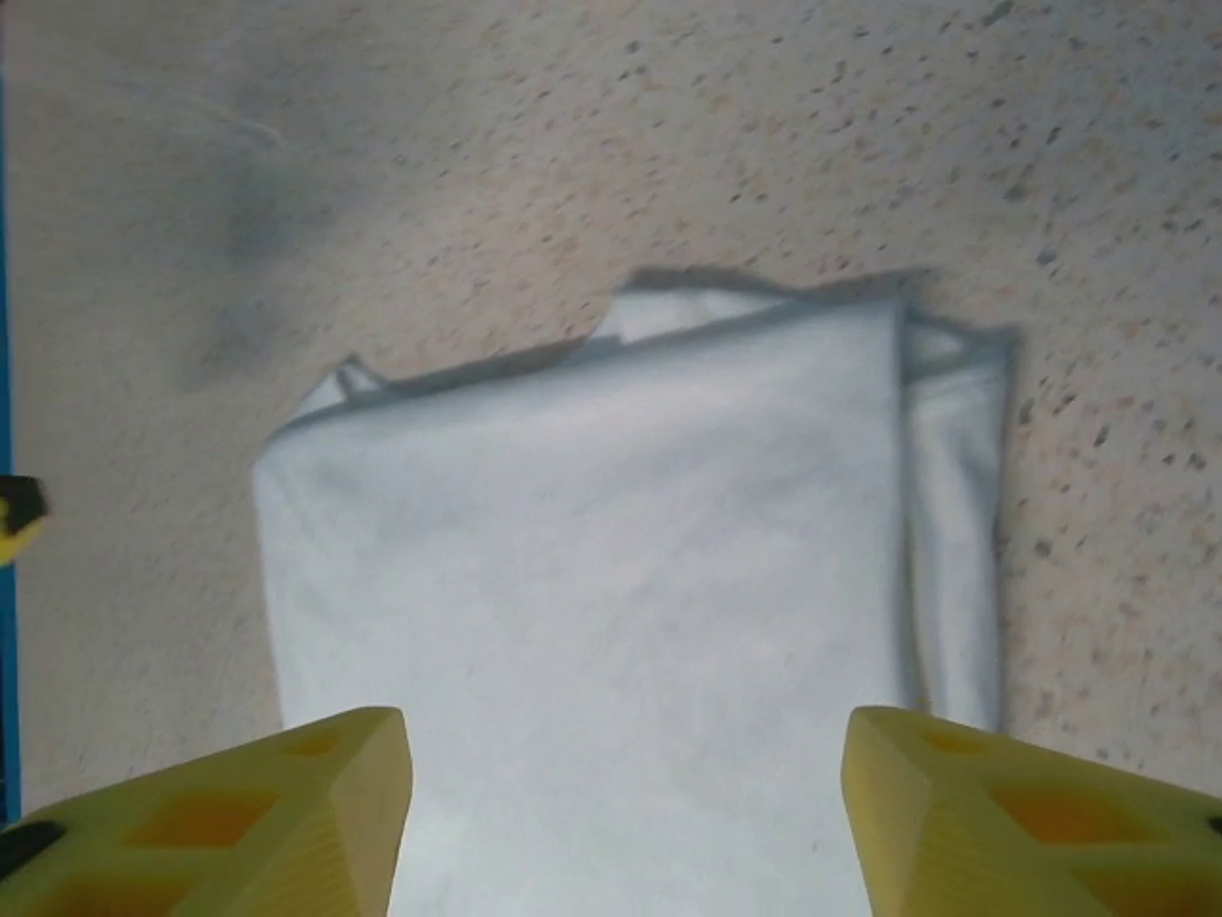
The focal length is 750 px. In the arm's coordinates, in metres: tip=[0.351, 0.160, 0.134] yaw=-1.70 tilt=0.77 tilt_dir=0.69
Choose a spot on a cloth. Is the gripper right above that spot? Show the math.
Cloth: at (625, 572)
Going straight down, the gripper lands at: (896, 611)
Gap right in the picture ≈ -0.078 m
Gap up in the picture ≈ 0.007 m
Picture right, in the arm's axes = (cos(yaw), sin(yaw)) = (cos(-1.70), sin(-1.70)) = (-0.129, -0.992)
Picture up, in the arm's axes = (-sin(yaw), cos(yaw)) = (0.992, -0.129)
Move = gap right × picture right + gap up × picture up = -0.078 × (-0.129, -0.992) + 0.007 × (0.992, -0.129) = (0.017, 0.076) m
New position = tip + move = (0.351, 0.160) + (0.017, 0.076) = (0.368, 0.236) m
Length of the move = √(0.017² + 0.076²) = 0.078 m
Lined up (within 0.02 m)? 0.078 ≥ 0.02, so no
